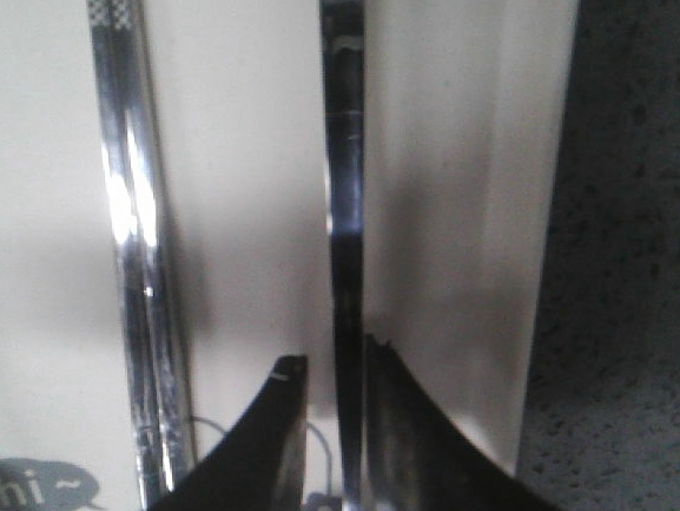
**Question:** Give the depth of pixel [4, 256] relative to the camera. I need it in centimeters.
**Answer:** The depth is 12.4 centimeters.

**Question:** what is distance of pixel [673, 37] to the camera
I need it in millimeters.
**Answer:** Around 110 millimeters.

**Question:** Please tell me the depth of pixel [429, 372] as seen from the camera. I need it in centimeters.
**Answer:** 13.4 centimeters or so.

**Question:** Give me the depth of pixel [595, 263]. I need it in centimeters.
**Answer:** Around 12.6 centimeters.

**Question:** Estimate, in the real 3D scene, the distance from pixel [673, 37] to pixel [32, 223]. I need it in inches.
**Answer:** Roughly 5.2 inches.

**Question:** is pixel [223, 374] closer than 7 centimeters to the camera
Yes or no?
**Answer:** no

